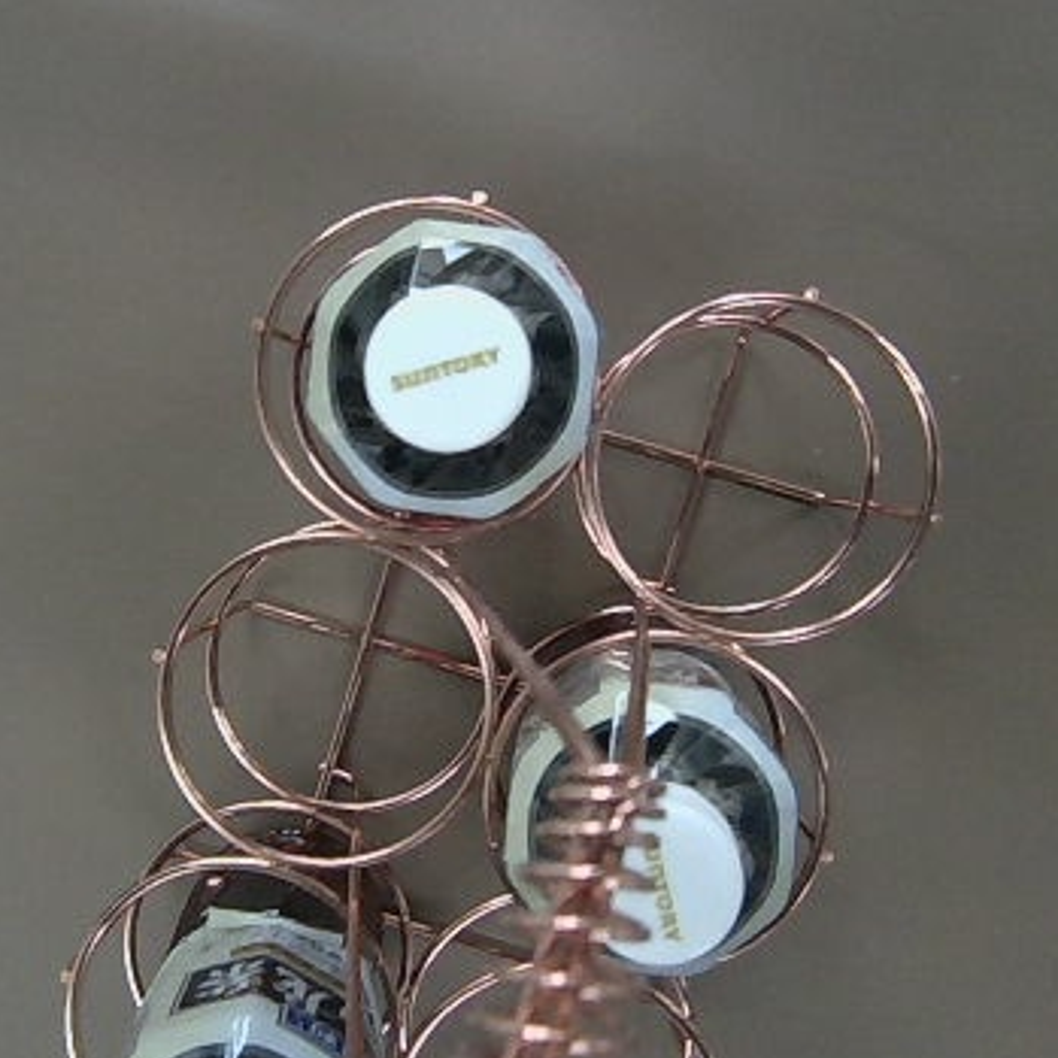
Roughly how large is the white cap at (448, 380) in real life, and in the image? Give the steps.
Real span ≈ 3.5 cm
Edge pixels: (448, 286), (448, 453)
Span in pixels = 453 − 286 = 167 px
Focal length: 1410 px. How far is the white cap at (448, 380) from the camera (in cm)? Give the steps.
Depth = focal length × real span / span in pixels = 1410 × 3.5 / 167 = 29.6 cm
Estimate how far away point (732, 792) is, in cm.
31.8
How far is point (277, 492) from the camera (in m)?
0.45
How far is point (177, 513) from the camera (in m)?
0.45
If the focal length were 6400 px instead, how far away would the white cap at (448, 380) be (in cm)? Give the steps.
Depth = focal length × real span / span in pixels = 6400 × 3.5 / 167 = 134.1 cm
